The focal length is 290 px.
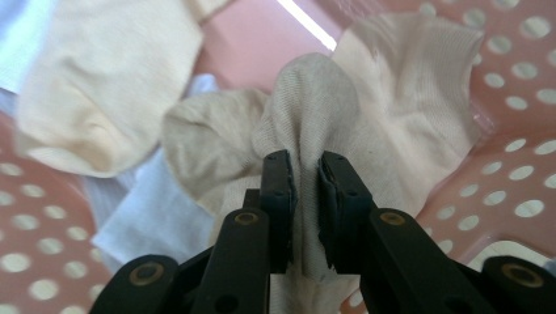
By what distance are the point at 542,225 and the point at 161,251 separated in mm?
150

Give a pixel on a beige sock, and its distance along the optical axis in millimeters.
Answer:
(308, 104), 110 millimeters

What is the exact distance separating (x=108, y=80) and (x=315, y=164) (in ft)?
0.344

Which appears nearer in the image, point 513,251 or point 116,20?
point 513,251

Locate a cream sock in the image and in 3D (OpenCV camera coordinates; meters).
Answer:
[99,84], at (-0.083, -0.035, 0.133)

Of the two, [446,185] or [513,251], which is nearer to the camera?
[513,251]

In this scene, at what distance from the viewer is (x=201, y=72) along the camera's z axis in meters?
0.153

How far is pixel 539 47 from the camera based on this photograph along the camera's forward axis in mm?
105

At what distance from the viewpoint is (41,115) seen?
0.135 m

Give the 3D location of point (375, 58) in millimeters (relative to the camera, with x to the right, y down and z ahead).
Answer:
(51, -52, 147)

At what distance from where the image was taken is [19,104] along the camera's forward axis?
13.7cm

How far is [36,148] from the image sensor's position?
0.435 ft

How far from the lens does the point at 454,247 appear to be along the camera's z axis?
11.8cm

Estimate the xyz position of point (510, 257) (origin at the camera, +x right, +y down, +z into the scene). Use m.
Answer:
(0.050, 0.021, 0.060)

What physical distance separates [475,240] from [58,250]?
0.176m

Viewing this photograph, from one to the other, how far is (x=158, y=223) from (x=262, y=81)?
89 mm

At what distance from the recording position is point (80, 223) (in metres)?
0.145

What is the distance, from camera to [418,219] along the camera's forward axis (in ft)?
0.486

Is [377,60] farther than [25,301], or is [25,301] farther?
[377,60]
